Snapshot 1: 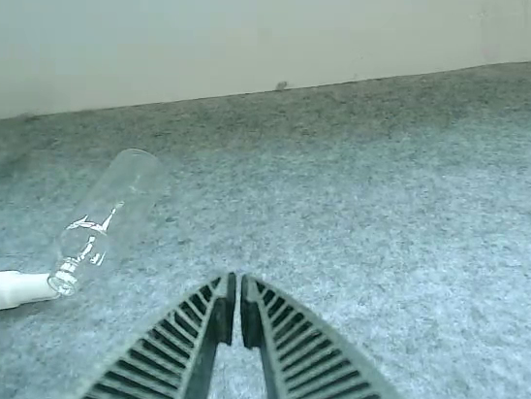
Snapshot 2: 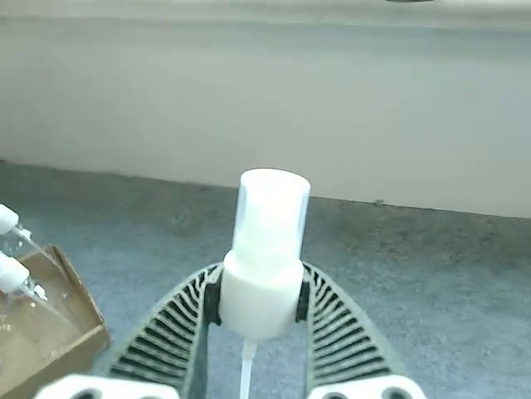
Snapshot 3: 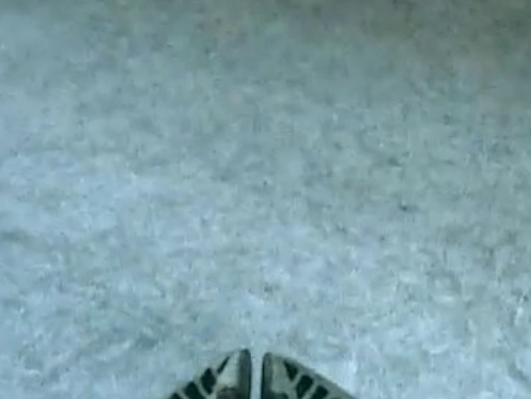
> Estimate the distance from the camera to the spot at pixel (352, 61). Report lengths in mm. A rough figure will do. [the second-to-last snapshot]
It's roughly 421 millimeters from the lens.
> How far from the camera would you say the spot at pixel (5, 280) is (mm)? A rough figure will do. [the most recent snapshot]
About 269 millimeters.
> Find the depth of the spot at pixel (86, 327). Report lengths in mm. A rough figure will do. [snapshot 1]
It's about 247 millimeters away.
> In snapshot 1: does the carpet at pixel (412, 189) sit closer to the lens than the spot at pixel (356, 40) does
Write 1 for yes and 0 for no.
1
